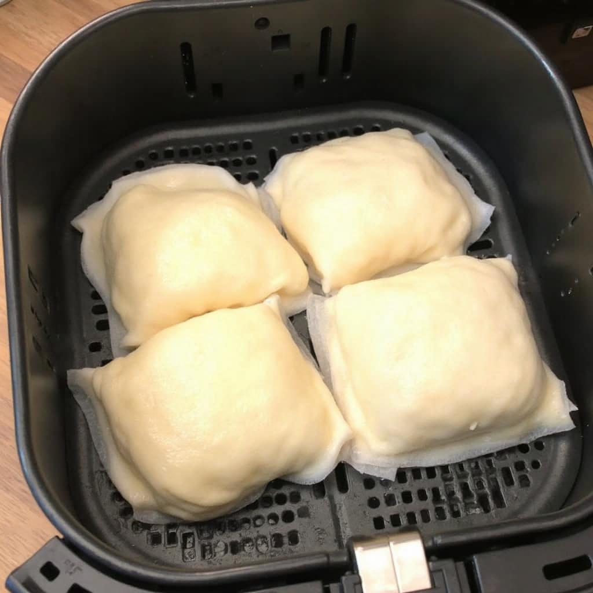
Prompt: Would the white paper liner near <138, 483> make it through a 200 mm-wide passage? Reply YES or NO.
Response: YES.

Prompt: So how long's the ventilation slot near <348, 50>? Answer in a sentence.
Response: The object referred to as the ventilation slot near <348, 50> is roughly 25 mm long.

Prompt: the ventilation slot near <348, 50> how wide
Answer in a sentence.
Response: Width-wise, the ventilation slot near <348, 50> comes in at 4 mm.

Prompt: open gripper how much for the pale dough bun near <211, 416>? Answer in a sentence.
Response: The breadth of the pale dough bun near <211, 416> is about 96 mm.

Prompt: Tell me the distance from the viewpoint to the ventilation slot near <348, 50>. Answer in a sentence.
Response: The ventilation slot near <348, 50> appears at a camera distance of 461 mm.

